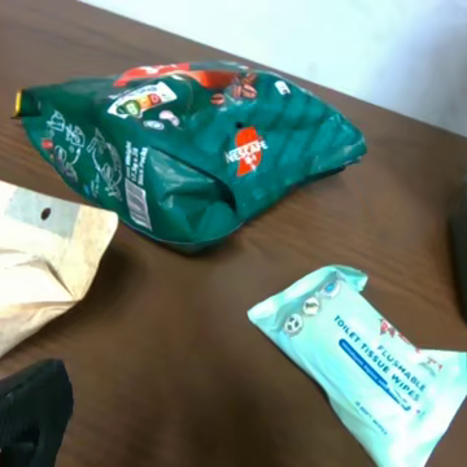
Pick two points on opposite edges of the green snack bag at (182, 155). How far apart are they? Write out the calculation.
Physical span ≈ 23.0 cm
Edges: (63, 178), (351, 124)
Span in pixels = √((351 - 63)² + (178 - 124)²) = 293 px
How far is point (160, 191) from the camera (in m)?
0.25
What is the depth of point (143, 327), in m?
0.25
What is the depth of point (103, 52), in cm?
49.6
